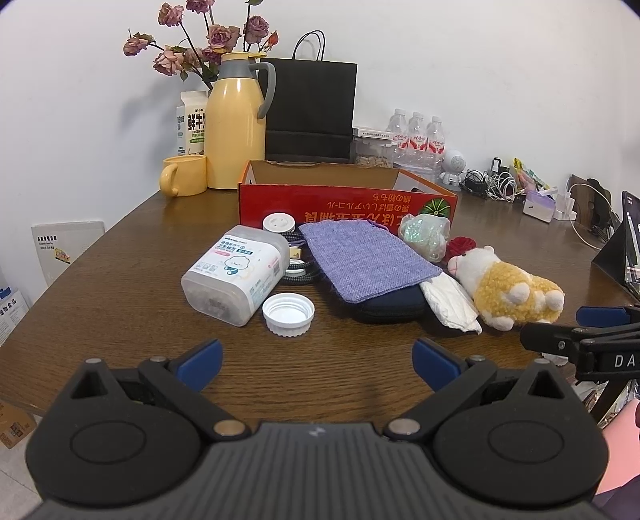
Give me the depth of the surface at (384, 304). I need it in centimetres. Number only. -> 24.4
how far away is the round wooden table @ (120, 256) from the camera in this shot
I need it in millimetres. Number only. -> 325
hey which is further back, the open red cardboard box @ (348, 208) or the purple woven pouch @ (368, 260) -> open red cardboard box
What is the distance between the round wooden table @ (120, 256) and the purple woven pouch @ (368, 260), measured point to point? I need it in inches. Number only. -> 12.0
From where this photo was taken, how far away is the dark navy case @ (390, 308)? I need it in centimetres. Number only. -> 24.5
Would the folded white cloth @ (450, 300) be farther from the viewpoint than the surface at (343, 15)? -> No.
